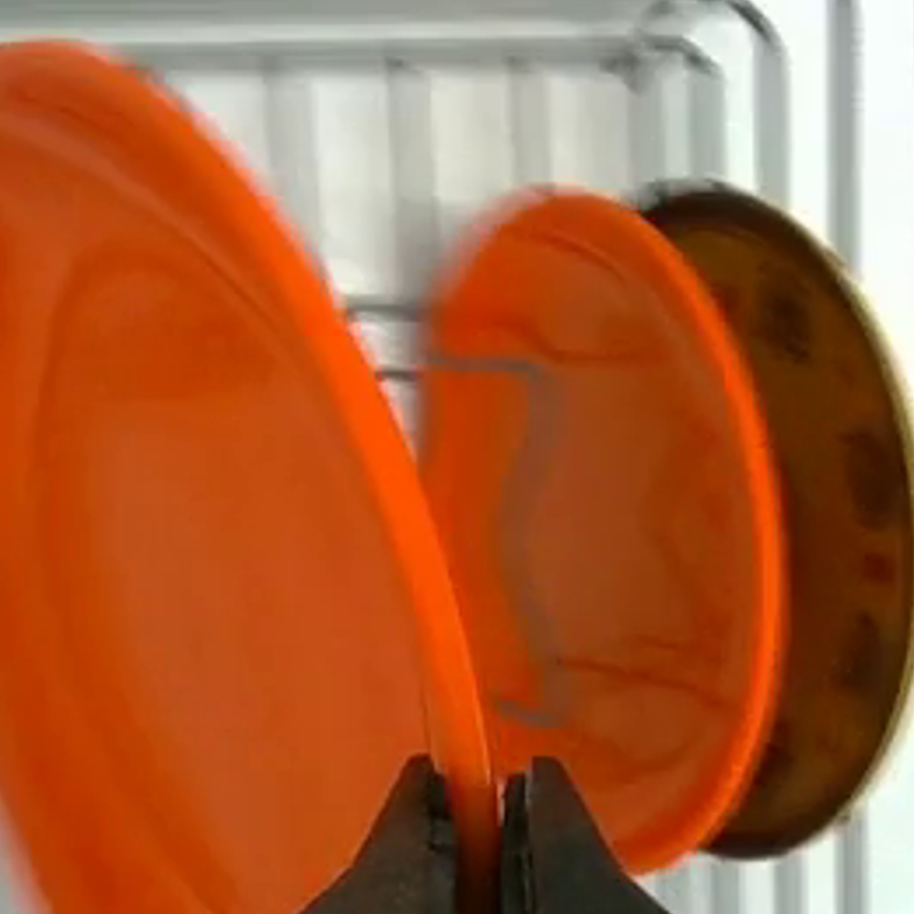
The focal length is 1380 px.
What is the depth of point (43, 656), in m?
0.234
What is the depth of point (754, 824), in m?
0.279
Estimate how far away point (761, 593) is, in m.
0.250
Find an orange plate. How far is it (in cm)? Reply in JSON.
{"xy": [593, 453], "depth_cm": 30.4}
